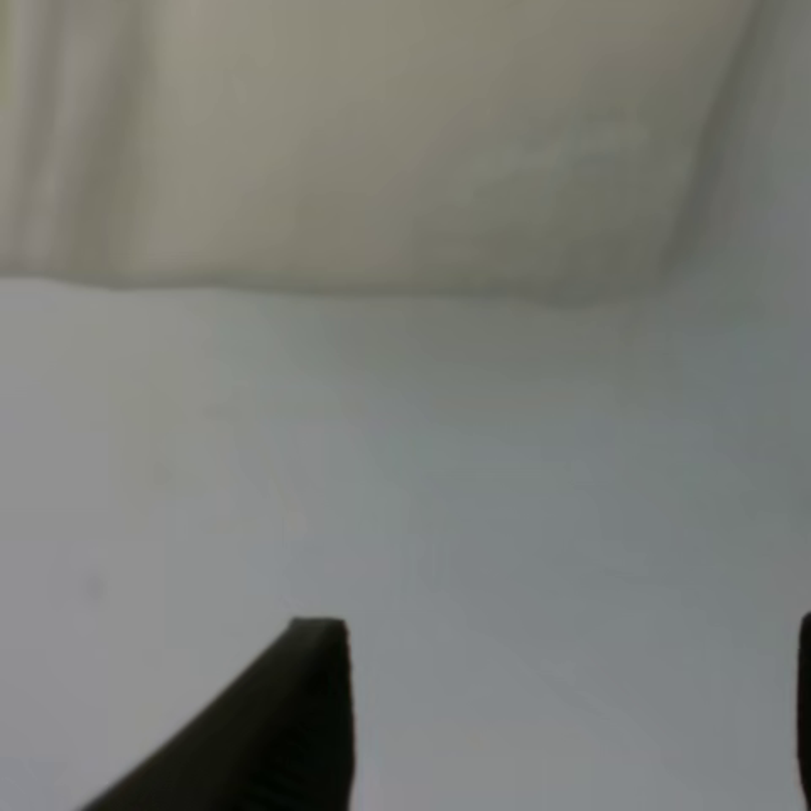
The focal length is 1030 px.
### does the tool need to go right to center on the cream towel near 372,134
No.

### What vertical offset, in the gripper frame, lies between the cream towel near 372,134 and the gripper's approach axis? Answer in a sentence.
In end-effector coordinates, the vertical delta from the gripper's pointing axis to the cream towel near 372,134 is 47 mm up.

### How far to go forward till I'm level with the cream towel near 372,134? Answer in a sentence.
The gripper's remaining advance to be level with the cream towel near 372,134 is 95 mm.

